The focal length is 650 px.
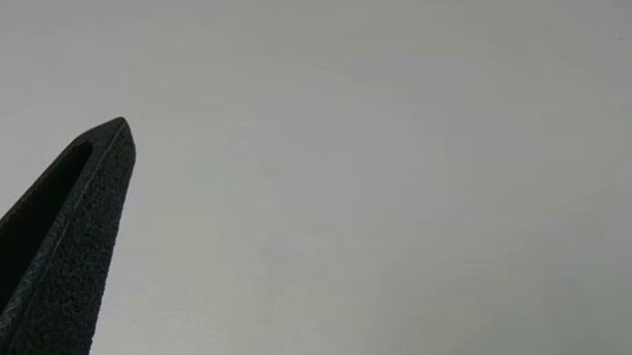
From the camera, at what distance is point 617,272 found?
253 mm

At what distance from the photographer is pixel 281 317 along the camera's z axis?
0.25 m

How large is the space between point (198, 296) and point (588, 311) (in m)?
0.15

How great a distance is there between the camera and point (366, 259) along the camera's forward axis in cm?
26.5

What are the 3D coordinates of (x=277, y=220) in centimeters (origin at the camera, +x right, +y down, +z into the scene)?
(-1.6, 1.9, 28.3)

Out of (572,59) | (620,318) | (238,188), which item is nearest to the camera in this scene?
(620,318)

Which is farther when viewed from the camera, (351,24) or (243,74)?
(351,24)

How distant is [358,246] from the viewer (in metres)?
0.27

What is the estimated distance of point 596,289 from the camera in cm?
24.9

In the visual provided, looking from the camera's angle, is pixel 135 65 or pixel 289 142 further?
pixel 135 65

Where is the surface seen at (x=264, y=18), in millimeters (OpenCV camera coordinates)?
(-31, -98, 395)

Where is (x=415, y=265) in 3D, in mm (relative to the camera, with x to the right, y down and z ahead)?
(41, 36, 262)

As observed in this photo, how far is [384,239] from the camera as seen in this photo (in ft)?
0.89

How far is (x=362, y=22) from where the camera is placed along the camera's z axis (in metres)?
0.39

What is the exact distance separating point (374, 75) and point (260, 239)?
0.407ft

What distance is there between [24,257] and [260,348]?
16.2cm

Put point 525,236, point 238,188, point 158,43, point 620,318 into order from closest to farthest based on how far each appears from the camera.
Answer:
1. point 620,318
2. point 525,236
3. point 238,188
4. point 158,43

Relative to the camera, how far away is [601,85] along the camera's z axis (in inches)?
13.12

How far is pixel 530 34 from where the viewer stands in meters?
0.37

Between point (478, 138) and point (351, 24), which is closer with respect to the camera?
point (478, 138)

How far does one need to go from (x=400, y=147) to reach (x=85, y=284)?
22.8cm

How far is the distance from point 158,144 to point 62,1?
16.7 centimetres

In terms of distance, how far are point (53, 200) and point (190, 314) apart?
162mm
